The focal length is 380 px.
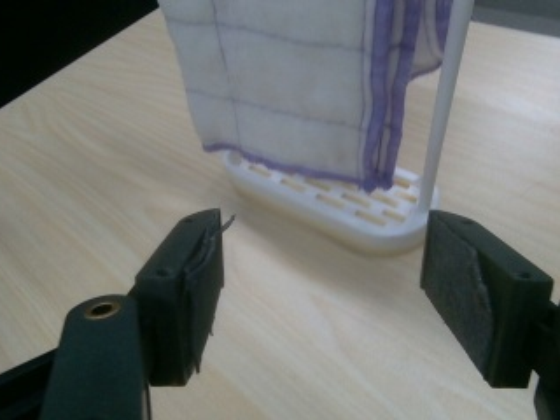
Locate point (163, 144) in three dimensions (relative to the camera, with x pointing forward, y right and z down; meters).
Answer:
(0.355, -0.108, -0.061)

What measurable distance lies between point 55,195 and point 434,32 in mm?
325

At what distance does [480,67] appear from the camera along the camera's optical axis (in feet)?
1.12

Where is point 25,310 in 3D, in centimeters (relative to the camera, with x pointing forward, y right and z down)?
(27.2, -18.1, 7.2)

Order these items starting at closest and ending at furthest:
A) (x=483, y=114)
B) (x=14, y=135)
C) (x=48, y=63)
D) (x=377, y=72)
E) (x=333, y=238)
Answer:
(x=377, y=72)
(x=333, y=238)
(x=483, y=114)
(x=14, y=135)
(x=48, y=63)

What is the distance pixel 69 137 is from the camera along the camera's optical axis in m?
0.39

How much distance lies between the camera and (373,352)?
0.701ft

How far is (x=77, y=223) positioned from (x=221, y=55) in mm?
195

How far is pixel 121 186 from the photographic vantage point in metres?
0.33

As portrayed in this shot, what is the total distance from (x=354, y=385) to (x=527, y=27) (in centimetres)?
161.7

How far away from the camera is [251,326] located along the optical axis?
236 millimetres

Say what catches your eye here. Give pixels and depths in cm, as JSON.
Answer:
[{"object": "cloth", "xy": [294, 79], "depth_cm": 19.6}, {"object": "rack", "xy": [338, 214], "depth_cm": 24.5}]

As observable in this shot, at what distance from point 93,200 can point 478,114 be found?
0.33 m

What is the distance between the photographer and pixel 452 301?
0.277ft

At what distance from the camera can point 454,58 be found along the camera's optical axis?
0.532 ft

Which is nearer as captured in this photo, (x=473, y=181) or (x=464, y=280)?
(x=464, y=280)

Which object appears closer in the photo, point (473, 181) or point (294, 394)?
point (294, 394)

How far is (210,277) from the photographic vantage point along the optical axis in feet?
0.26
